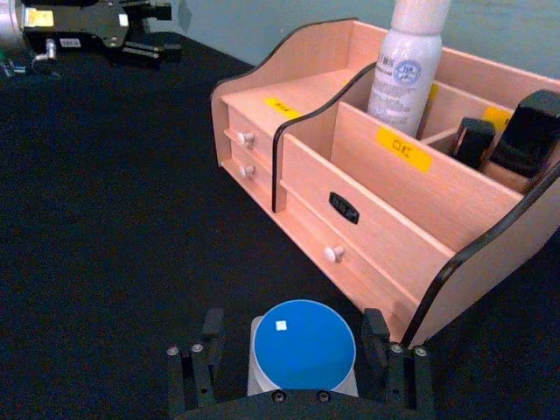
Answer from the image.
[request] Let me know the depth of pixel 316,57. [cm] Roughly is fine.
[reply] It's roughly 39 centimetres from the lens.
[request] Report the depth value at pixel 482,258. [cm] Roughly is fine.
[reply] The camera is 20 centimetres from pixel 482,258.
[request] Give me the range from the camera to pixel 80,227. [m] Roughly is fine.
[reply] Roughly 0.32 metres from the viewpoint.
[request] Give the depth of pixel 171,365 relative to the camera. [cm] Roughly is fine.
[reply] I'd say 13 centimetres.
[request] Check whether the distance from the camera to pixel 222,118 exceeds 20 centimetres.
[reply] yes
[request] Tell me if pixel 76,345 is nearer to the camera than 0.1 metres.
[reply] no
